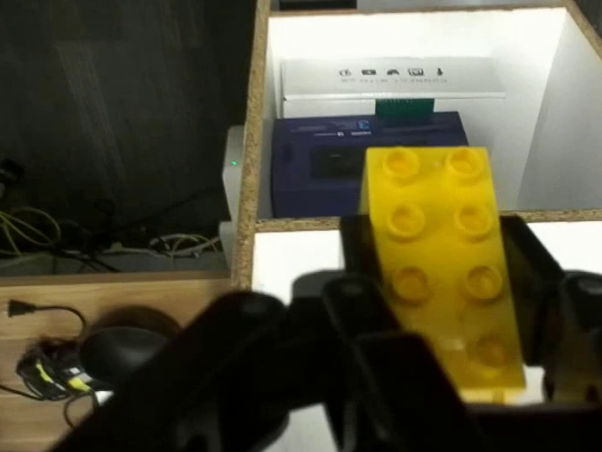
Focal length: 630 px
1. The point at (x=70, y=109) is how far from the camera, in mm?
1609 mm
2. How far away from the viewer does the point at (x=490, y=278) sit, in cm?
14.1 cm
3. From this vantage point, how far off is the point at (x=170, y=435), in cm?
8.6 cm
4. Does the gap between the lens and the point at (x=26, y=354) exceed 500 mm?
yes
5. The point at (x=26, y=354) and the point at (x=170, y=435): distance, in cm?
113.0 cm
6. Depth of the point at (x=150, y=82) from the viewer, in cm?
154.8 cm
